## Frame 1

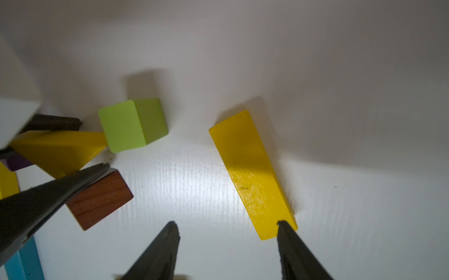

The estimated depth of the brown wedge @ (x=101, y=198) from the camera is 15.3 centimetres.
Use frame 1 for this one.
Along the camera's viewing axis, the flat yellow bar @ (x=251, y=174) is 12.5 centimetres out.
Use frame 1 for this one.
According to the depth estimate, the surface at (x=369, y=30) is 10.7 centimetres from the camera.
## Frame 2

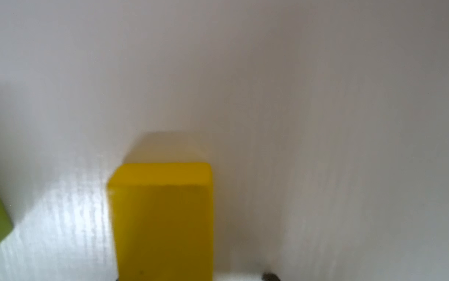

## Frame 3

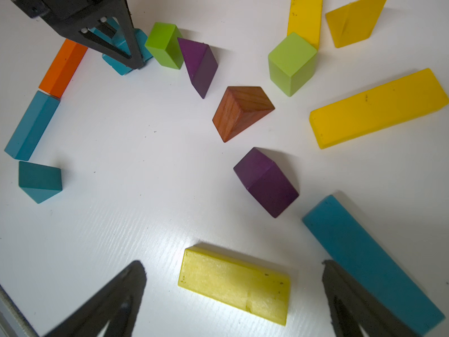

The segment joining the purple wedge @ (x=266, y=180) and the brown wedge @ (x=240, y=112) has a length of 5.9 centimetres.
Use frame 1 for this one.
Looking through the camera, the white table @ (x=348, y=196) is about 13.5 centimetres away.
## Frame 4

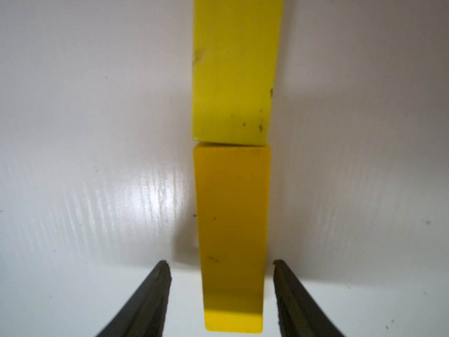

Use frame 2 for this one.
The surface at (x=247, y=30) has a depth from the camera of 7.5 centimetres.
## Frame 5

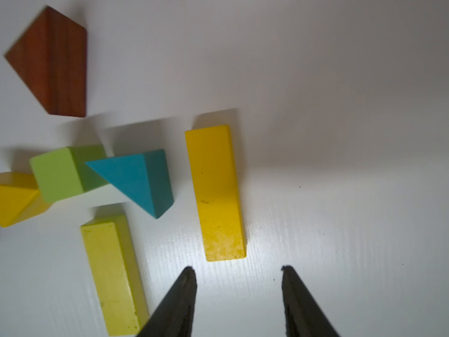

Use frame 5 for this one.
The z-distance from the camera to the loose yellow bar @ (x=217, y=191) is 14.5 centimetres.
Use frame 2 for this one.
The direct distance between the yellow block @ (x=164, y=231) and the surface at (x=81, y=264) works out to 4.9 centimetres.
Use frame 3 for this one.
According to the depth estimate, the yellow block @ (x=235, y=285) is 15.0 centimetres from the camera.
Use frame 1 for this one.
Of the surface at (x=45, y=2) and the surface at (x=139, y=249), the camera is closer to the surface at (x=45, y=2).
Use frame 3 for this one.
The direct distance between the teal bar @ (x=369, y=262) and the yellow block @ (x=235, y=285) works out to 9.8 centimetres.
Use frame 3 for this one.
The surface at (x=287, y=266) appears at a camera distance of 15.5 centimetres.
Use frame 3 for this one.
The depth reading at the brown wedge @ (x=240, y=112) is 16.0 centimetres.
